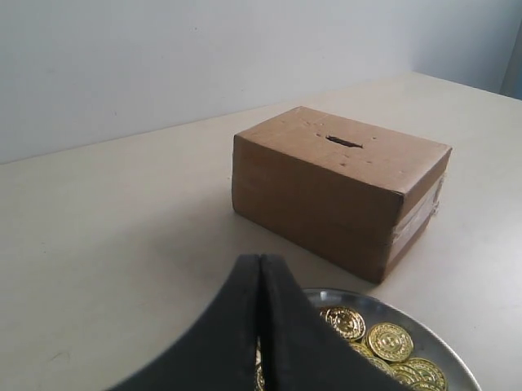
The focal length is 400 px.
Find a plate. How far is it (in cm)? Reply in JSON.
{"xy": [430, 348], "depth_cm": 32.4}
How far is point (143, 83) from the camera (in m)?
0.661
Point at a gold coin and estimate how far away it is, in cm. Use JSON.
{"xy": [390, 342], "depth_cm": 33.1}
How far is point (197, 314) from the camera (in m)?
0.360
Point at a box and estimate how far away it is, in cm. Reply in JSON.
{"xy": [347, 187], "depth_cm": 37.1}
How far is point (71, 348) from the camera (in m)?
0.329
